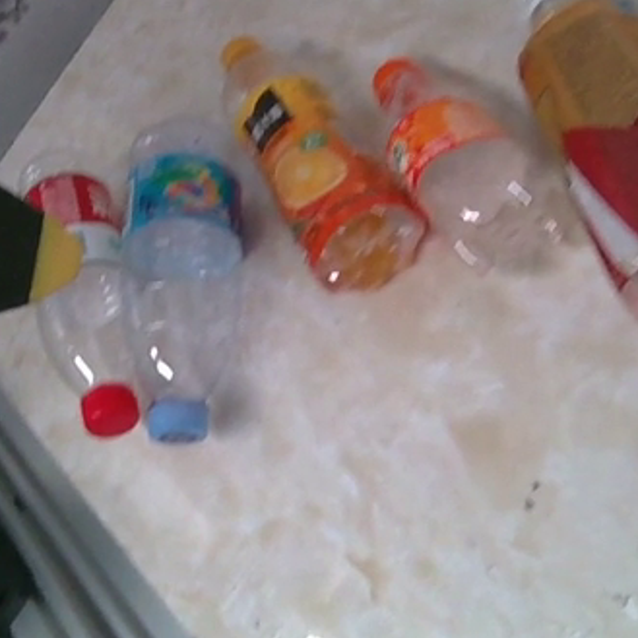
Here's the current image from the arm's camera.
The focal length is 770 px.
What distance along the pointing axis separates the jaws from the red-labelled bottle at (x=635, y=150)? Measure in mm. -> ~211 millimetres
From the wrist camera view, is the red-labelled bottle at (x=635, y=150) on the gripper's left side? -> No
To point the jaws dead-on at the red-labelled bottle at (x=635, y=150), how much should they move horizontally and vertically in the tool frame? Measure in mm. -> Right: 121 millimetres, down: 26 millimetres
